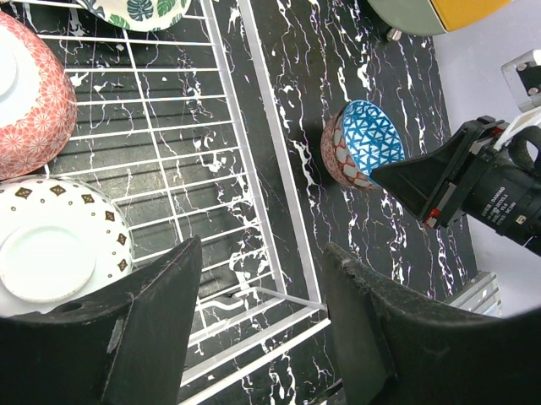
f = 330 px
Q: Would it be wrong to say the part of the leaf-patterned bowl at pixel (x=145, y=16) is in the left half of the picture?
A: No.
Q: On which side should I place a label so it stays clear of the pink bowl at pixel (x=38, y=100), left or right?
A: Right.
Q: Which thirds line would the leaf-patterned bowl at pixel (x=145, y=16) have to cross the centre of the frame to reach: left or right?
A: Right.
